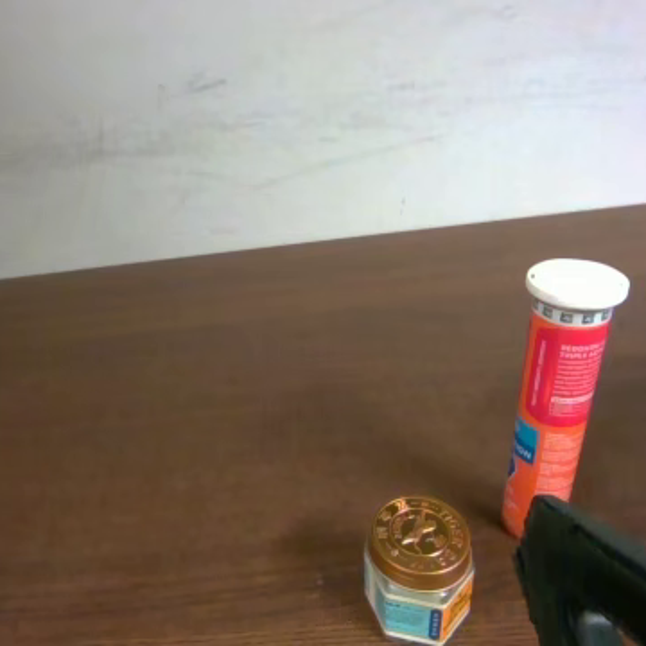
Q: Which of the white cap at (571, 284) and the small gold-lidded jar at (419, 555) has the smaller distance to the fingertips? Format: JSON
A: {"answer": "small gold-lidded jar"}
